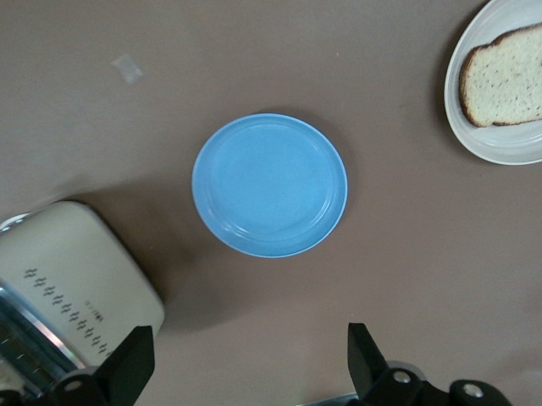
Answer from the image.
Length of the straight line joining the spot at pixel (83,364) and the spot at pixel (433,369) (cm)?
54.6 centimeters
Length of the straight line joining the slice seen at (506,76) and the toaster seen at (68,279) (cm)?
54.4 centimeters
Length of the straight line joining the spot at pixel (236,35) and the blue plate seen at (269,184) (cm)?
18.1 centimeters
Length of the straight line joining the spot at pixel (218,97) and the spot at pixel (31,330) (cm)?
32.4 centimeters
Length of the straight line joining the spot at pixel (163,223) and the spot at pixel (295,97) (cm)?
25.8 centimeters
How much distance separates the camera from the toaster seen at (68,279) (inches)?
14.9 inches
